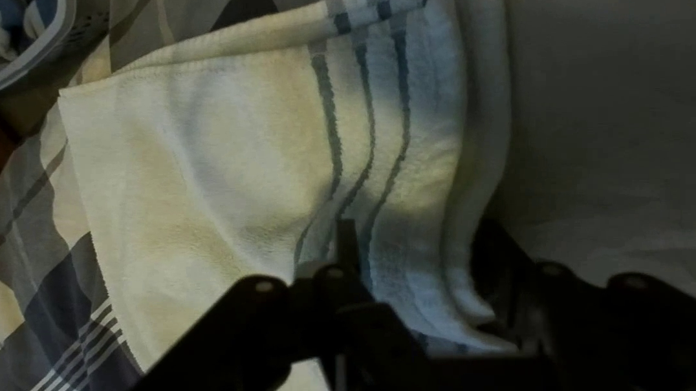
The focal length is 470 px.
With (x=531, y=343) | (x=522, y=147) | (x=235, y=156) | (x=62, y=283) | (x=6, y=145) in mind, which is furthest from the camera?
(x=6, y=145)

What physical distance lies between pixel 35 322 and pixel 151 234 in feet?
0.67

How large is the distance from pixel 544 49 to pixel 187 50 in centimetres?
18.5

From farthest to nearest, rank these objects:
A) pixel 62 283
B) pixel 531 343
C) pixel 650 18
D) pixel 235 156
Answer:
pixel 62 283 > pixel 235 156 > pixel 650 18 > pixel 531 343

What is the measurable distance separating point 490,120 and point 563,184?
3.3 cm

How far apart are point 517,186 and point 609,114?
3.7 centimetres

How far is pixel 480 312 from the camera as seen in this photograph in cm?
16.2

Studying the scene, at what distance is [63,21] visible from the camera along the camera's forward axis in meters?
0.92

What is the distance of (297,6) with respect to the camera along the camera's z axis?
22.3 centimetres

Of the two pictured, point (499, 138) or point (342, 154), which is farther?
point (342, 154)

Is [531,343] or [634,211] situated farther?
[634,211]

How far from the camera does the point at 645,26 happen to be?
13.9 cm

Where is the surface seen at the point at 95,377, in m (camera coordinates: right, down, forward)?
(-0.218, 0.157, 0.404)

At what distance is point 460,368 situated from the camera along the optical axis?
0.09 meters

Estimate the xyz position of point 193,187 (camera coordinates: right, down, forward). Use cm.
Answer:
(-9.5, -0.5, 28.7)

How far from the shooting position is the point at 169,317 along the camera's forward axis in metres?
0.34

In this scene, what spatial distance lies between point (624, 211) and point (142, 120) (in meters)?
0.28

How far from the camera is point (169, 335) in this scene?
1.139ft

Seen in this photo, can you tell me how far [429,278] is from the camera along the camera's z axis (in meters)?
0.16

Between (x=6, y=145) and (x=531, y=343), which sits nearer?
(x=531, y=343)

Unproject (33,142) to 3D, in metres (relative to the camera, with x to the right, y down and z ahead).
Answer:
(-0.307, -0.052, 0.452)

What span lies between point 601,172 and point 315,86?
0.363 feet

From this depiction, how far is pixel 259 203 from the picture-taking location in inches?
9.56
